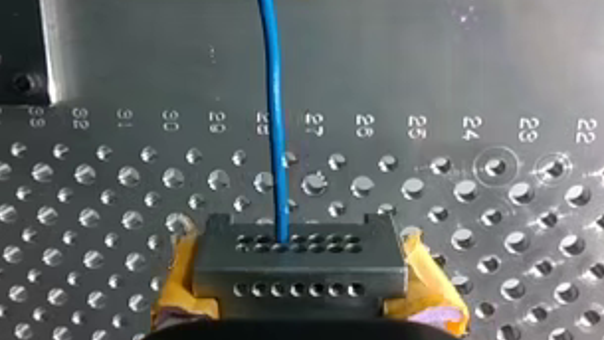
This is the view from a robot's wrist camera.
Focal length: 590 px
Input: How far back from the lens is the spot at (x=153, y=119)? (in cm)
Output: Looks like 24.6 centimeters.
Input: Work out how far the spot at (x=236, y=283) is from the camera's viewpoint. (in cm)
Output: The camera is 11.5 centimeters from the spot at (x=236, y=283).
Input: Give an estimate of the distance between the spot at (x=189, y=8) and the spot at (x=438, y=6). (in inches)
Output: approx 3.7 inches
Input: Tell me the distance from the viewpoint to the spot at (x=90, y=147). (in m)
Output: Roughly 0.253 meters from the viewpoint.
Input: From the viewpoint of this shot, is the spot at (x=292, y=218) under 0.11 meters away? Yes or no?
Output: No
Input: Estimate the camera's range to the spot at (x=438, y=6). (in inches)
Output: Roughly 8.6 inches.
